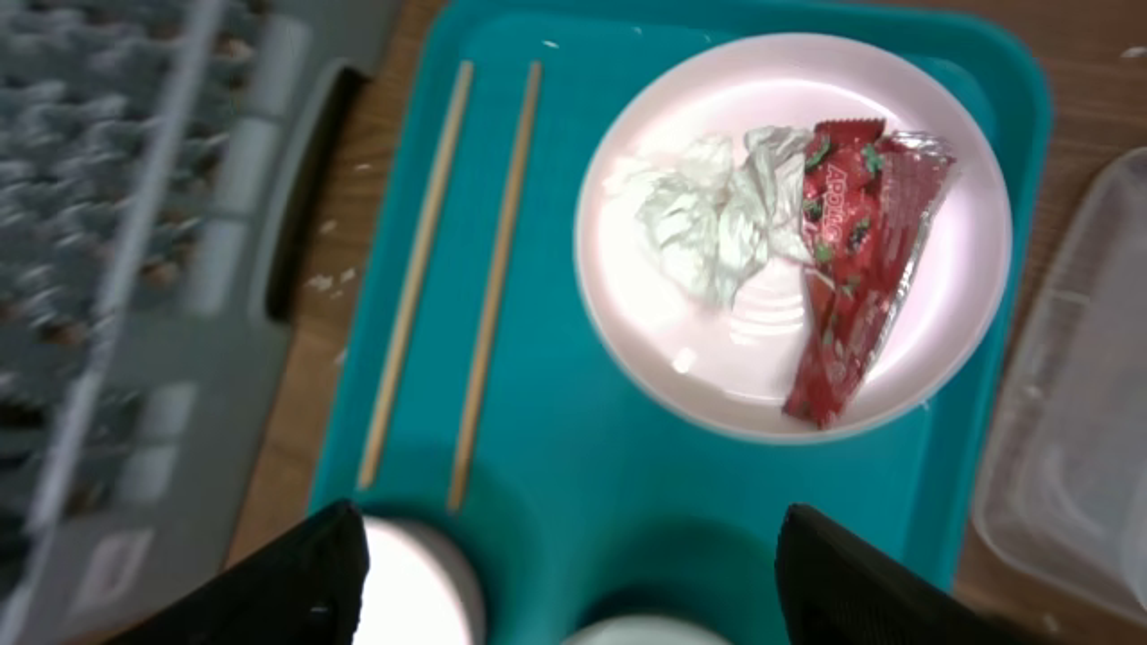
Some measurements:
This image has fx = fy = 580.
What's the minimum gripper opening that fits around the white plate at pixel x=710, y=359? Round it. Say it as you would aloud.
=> Nineteen centimetres.
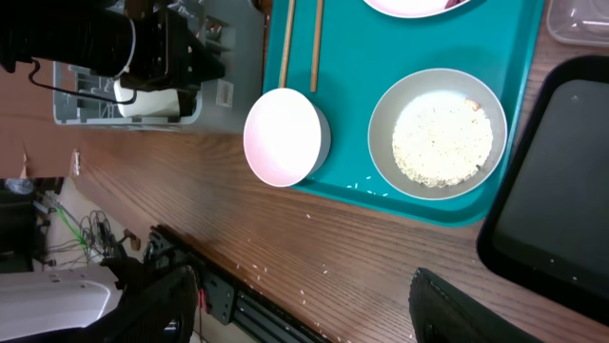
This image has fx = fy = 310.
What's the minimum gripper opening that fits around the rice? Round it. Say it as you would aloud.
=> Nine centimetres.
